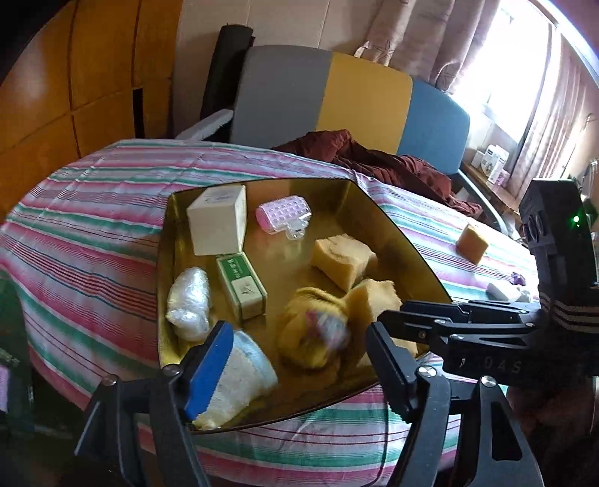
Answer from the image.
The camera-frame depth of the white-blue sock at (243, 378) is 5.6 in.
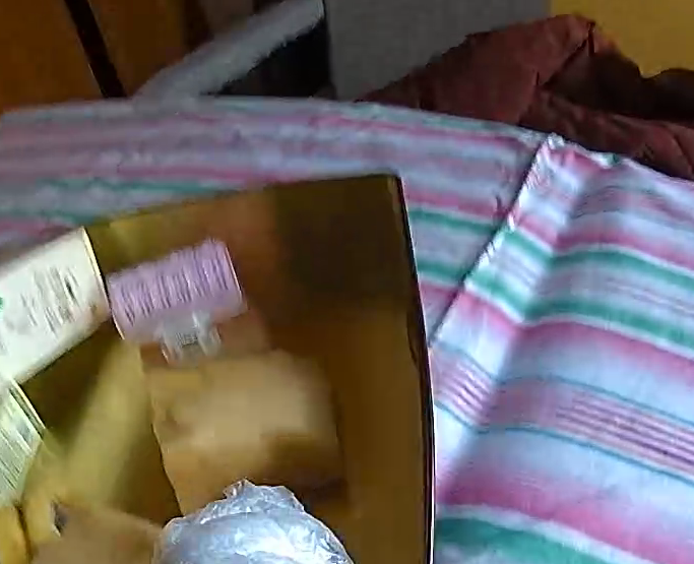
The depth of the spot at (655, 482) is 8.5 in.
